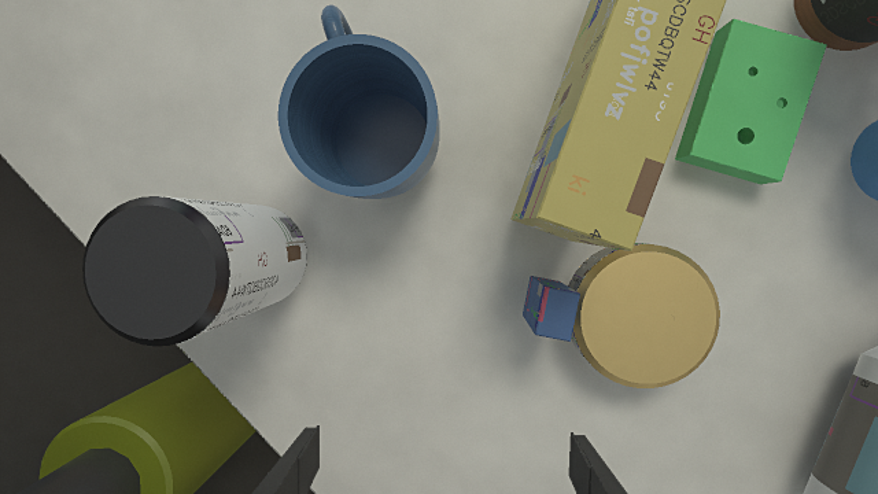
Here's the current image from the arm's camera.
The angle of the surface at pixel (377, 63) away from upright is 1 deg.
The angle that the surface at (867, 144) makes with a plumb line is 10 deg.
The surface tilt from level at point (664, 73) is 0 deg.
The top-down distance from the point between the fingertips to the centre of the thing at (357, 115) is 12 cm.
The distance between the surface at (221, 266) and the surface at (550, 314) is 16 cm.
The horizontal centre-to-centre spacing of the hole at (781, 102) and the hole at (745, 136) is 3 cm.
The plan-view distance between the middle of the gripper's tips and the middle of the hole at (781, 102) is 23 cm.
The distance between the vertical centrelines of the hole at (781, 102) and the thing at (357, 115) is 24 cm.
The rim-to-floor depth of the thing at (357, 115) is 8 cm.
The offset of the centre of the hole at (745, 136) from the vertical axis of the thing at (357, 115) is 22 cm.
